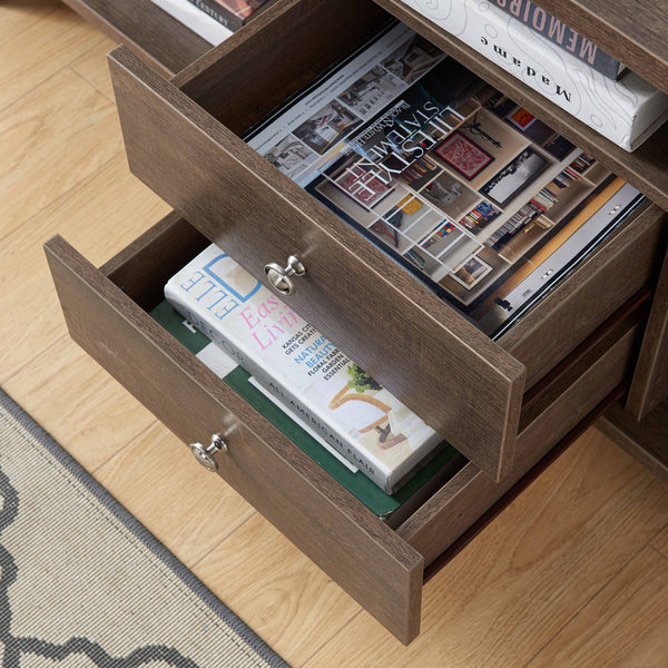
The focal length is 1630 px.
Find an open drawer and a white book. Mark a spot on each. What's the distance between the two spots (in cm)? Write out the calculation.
Open drawer: at (286, 464), depth ≈ 124.4 cm
White book: at (303, 370), depth ≈ 134.7 cm
Difference across the image ≈ 7.1 cm
Depth difference = 134.7 - 124.4 = 10.3 cm
Total distance = √(difference across the image² + depth difference²) = √(7.1² + 10.3²) = 12.5 cm
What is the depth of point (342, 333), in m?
1.264
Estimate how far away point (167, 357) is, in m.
1.292
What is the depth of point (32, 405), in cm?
165.9
